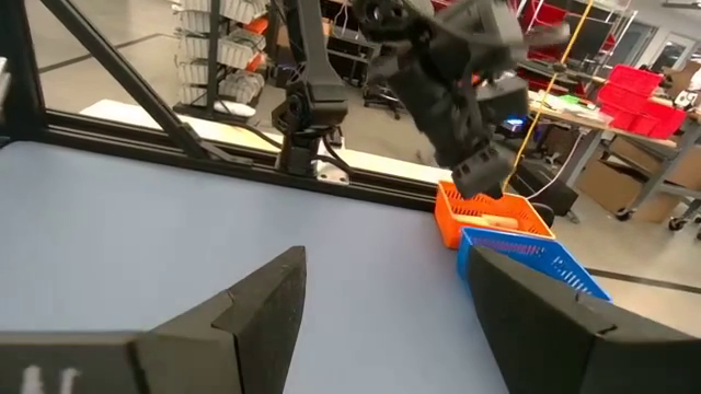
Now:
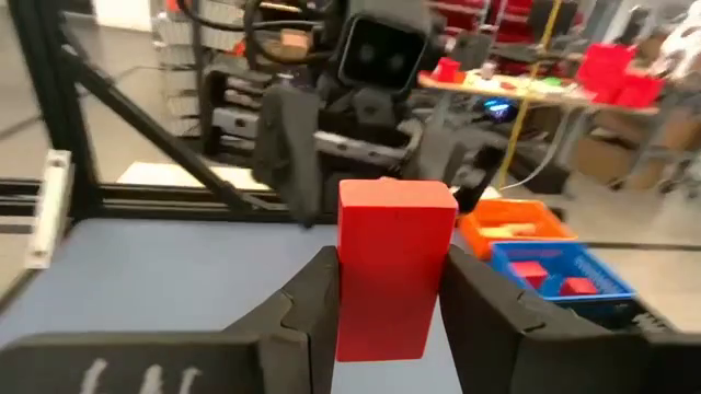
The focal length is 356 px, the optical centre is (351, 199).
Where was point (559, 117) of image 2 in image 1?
[573, 140]
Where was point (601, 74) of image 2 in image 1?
[622, 99]
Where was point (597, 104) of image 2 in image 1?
[612, 129]
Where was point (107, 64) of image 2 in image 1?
[132, 27]
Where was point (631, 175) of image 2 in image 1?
[639, 207]
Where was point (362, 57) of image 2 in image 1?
moved
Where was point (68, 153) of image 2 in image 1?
[4, 61]
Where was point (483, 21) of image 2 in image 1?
hidden
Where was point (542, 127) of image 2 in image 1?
[555, 147]
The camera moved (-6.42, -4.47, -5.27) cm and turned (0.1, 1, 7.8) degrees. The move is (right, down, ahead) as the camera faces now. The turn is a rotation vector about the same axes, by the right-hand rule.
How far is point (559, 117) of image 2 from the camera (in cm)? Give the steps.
Same point in image 1: (573, 140)
Lens distortion: small
With the camera's turn undone = (573, 140) rotated by (-0.1, -1, -7.8) degrees = (555, 112)
Shift in y = 112 - 117 = -5 px, too small to triangulate
Depth by eye ≈ 356.6 cm
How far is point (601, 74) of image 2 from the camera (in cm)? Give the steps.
Same point in image 1: (622, 99)
Lens distortion: small
With the camera's turn undone = (622, 99) rotated by (-0.1, -1, -7.8) degrees = (596, 66)
Shift in y = 66 - 74 = -8 px, too small to triangulate
Depth by eye ≈ 233.6 cm
